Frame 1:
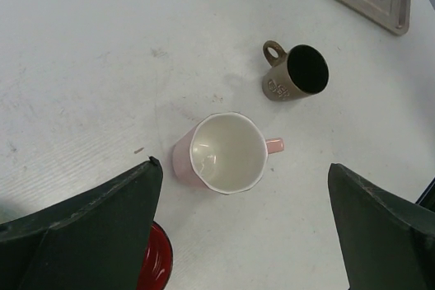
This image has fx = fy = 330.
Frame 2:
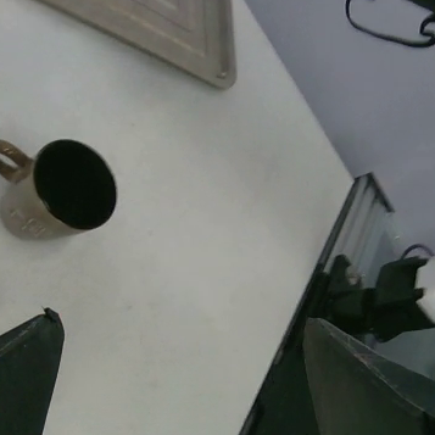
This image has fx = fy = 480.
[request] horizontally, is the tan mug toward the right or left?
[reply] left
